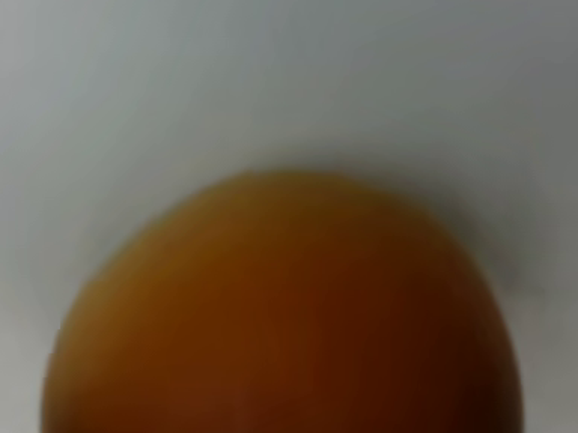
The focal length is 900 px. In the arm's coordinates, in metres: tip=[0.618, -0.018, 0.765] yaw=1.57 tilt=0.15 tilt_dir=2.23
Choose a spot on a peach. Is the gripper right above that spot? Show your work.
Peach: at (283, 358)
Where the gripper would land: (286, 399)
Gap right in the picture ~ -0.002 m
Gap up in the picture ~ 0.013 m
Picture right, in the arm's axes = (cos(yaw), sin(yaw)) = (cos(1.57), sin(1.57)) = (0.001, 1.000)
Picture up, in the arm's axes = (-sin(yaw), cos(yaw)) = (-1.000, 0.001)
Move = gap right * picture right + gap up * picture up = -0.002 * (0.001, 1.000) + 0.013 * (-1.000, 0.001) = (-0.013, -0.002) m
Target = tip + move = (0.618, -0.018) + (-0.013, -0.002) = (0.605, -0.020) m
Length of the move = sqrt((-0.013)**2 + (-0.002)**2) = 0.013 m
Lined up (within 0.02 m)? 0.013 < 0.02, so yes
